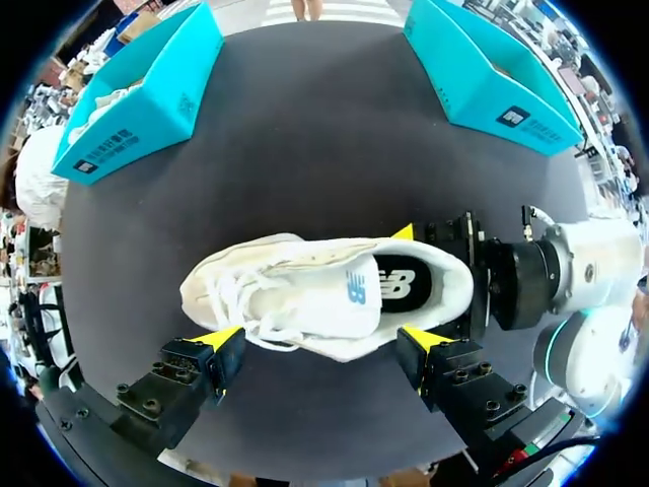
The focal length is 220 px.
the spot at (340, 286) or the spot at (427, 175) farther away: spot at (427, 175)
